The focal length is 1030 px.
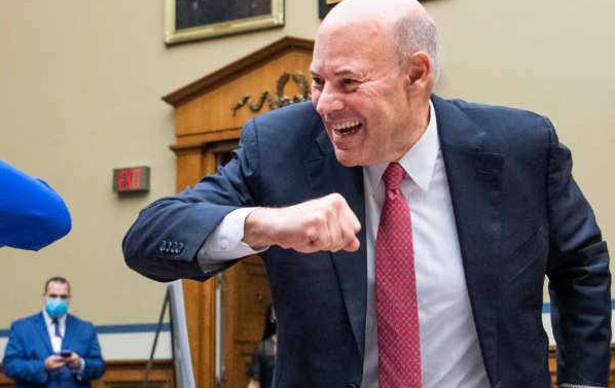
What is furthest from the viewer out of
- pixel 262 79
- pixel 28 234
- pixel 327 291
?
pixel 262 79

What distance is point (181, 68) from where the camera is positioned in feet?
24.4

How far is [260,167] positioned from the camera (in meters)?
1.71

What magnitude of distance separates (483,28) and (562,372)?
496 centimetres

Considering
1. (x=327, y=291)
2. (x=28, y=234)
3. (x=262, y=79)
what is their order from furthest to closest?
(x=262, y=79), (x=327, y=291), (x=28, y=234)

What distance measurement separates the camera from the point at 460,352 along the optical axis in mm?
1636

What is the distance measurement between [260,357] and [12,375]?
1567 millimetres

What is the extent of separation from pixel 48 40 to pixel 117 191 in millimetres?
1447

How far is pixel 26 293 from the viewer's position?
776 centimetres

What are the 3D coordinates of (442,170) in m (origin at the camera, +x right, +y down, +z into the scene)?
(0.22, -0.04, 1.74)

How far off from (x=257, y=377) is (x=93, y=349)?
3.57 ft

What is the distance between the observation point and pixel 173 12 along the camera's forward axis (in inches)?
295

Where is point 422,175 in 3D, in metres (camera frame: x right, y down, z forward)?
(0.18, -0.03, 1.70)

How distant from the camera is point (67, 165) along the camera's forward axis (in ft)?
25.4

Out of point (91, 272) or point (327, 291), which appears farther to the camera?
point (91, 272)

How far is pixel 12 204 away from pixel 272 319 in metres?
5.54

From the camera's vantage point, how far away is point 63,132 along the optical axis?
781 cm

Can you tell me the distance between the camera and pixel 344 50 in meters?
1.57

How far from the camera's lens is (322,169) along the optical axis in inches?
66.5

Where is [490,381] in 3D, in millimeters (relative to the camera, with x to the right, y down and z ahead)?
(280, 289, 1611)

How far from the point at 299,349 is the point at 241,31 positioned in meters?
5.82

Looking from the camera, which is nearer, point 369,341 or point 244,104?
point 369,341
